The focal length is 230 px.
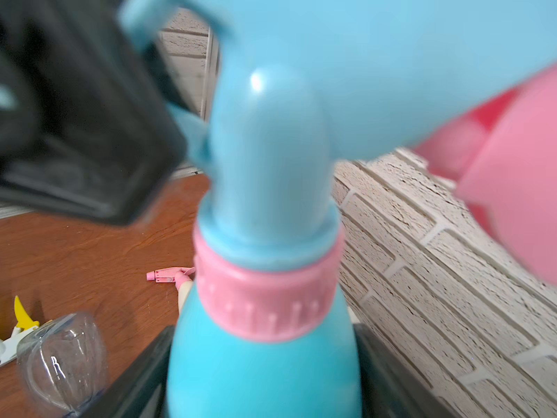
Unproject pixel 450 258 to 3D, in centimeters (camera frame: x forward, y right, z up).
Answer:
(37.2, 26.1, -7.1)

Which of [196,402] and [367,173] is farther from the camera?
[367,173]

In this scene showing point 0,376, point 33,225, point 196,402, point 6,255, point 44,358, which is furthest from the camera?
point 33,225

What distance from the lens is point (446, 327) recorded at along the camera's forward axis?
0.400 metres

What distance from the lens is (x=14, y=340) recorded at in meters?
0.325

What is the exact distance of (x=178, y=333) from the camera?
2.84 inches

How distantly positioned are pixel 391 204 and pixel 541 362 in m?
0.262

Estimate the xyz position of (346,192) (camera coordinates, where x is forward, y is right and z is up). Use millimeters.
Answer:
(462, 131, 31)

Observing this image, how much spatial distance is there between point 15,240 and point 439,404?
26.40 inches

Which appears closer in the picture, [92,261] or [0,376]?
[0,376]

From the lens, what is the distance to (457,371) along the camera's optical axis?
0.405m

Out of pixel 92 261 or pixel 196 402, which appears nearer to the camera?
pixel 196 402

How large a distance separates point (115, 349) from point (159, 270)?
141mm

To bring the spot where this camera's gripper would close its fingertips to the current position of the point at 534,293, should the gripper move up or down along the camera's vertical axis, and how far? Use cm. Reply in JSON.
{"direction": "down", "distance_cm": 5.0}

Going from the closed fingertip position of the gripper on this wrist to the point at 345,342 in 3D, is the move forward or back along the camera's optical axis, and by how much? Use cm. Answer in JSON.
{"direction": "back", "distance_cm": 2.2}

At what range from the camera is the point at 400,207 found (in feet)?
1.319

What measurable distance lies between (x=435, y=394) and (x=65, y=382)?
0.584 meters

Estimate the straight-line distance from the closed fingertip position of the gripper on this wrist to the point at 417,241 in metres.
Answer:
0.381

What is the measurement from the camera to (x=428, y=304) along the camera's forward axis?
16.20 inches

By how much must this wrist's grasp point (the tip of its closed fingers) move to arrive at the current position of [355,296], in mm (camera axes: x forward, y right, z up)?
(416, 167, -125)

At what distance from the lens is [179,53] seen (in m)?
0.554

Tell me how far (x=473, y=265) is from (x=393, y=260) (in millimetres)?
110

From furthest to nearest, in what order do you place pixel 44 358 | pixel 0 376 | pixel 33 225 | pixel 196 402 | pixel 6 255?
pixel 33 225, pixel 6 255, pixel 0 376, pixel 44 358, pixel 196 402

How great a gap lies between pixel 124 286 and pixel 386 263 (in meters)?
0.501

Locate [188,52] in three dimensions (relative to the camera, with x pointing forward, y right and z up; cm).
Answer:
(56.6, -22.4, 36.3)

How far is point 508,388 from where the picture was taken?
0.364 metres

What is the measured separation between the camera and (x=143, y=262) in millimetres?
489
